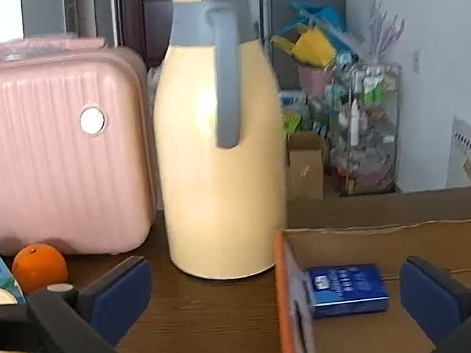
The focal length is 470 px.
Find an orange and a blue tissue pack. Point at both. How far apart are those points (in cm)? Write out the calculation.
Orange: at (40, 268), depth: about 44.2 cm
Blue tissue pack: at (348, 290), depth: about 43.6 cm
Offset across the image: about 32.1 cm
Depth offset = 44.2 - 43.6 = 0.6 cm
Distance = sqrt(offset across the image^2 + depth offset^2) = sqrt(32.1^2 + 0.6^2) = 32.1 cm
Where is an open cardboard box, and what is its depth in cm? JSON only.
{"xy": [468, 249], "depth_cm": 47.9}
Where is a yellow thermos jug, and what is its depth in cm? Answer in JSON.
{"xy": [221, 130], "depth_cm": 42.1}
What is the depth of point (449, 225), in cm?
47.0
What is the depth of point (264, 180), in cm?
47.9
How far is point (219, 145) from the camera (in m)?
0.435
